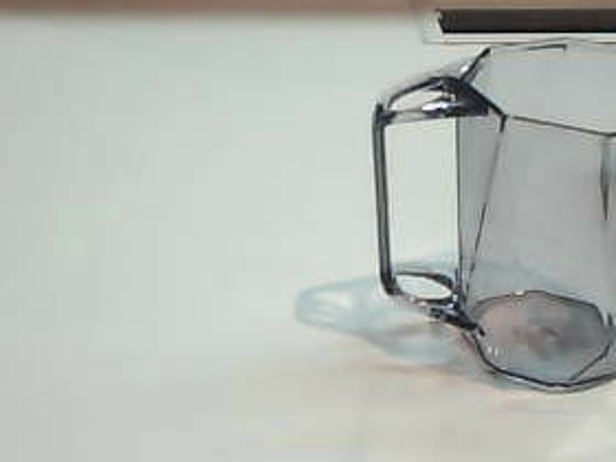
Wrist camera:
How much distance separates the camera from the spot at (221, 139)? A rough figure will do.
Roughly 0.52 m from the viewpoint.

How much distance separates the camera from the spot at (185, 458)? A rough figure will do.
Roughly 0.32 m from the viewpoint.

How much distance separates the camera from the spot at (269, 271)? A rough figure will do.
Roughly 0.41 m from the viewpoint.

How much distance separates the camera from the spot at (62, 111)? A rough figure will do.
Roughly 0.55 m from the viewpoint.

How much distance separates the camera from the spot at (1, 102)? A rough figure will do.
Roughly 0.56 m from the viewpoint.

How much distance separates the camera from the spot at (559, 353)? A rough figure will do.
Roughly 0.34 m from the viewpoint.

